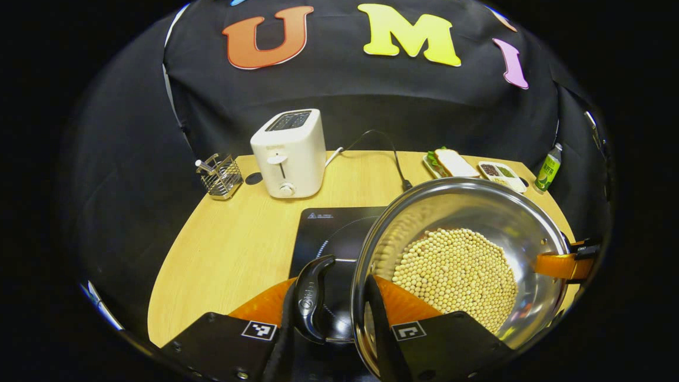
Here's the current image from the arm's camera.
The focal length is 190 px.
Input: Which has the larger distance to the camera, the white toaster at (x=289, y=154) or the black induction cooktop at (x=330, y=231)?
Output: The white toaster.
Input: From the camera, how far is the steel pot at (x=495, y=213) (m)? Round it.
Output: 0.18 m.
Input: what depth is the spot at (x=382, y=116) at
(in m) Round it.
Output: 0.55 m.
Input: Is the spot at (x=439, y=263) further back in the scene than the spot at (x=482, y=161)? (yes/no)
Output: No.
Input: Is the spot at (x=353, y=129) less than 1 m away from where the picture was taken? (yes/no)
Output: Yes.
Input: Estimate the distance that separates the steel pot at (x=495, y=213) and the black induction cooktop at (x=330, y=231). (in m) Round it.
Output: 0.23 m.
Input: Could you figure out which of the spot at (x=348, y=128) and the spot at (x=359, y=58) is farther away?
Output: The spot at (x=348, y=128).
